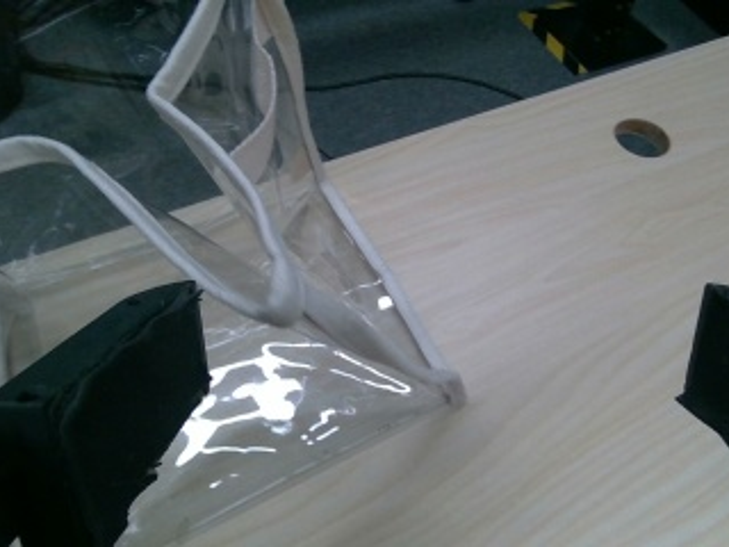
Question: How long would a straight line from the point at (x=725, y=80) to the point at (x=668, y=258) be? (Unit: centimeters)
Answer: 25.0 cm

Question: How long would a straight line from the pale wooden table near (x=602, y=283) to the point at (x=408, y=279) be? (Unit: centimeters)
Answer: 14.0 cm

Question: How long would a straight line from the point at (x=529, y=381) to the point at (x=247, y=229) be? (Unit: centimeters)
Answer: 23.0 cm

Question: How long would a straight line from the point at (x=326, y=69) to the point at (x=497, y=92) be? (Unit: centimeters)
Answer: 51.1 cm

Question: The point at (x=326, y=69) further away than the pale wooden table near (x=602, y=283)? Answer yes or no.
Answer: yes

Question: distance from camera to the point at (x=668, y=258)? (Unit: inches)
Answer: 14.0 in

